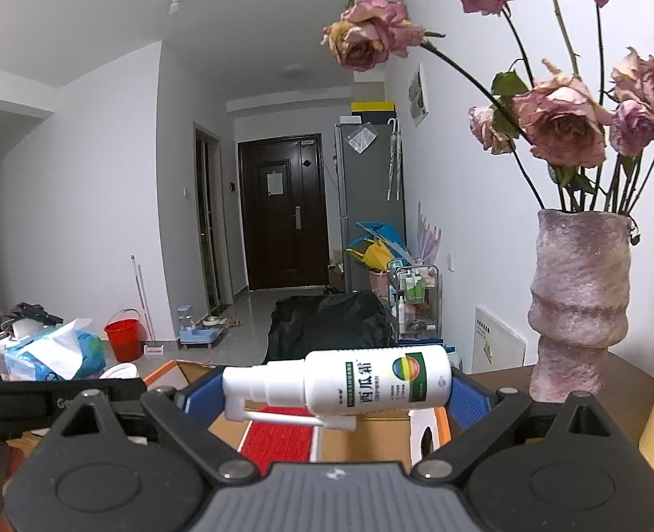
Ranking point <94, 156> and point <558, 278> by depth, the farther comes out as point <94, 156>.
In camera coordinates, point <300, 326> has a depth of 1.42 meters.
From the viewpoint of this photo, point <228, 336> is 2.90 meters away.
